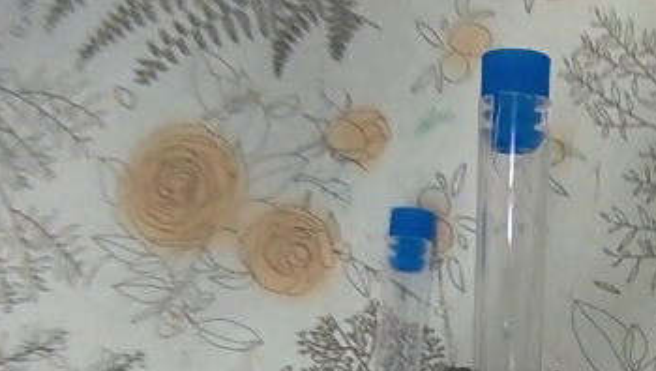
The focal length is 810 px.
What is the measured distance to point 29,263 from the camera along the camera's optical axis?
275 millimetres

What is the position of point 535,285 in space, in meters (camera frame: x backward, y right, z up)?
(-0.141, 0.037, -0.018)

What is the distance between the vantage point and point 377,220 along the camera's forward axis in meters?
0.242

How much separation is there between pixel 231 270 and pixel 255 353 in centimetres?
2.6

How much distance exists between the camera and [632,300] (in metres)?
0.211

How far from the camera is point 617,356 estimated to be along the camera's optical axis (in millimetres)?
208

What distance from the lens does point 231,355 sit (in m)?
0.245

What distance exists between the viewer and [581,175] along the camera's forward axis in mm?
225

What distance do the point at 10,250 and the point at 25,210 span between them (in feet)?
0.043

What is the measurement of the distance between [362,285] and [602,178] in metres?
0.076

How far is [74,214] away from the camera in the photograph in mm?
274

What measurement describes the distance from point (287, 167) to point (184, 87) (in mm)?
44

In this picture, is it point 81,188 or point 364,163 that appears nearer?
point 364,163

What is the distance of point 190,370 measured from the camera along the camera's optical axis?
24.8cm

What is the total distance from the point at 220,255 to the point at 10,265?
0.225ft

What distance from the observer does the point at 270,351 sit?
24.1 centimetres

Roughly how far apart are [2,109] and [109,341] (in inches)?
3.41

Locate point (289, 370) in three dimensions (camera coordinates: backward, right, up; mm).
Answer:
(-238, -11, -53)

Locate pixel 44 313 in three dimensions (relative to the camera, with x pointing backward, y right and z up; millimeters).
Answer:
(-268, -84, -40)
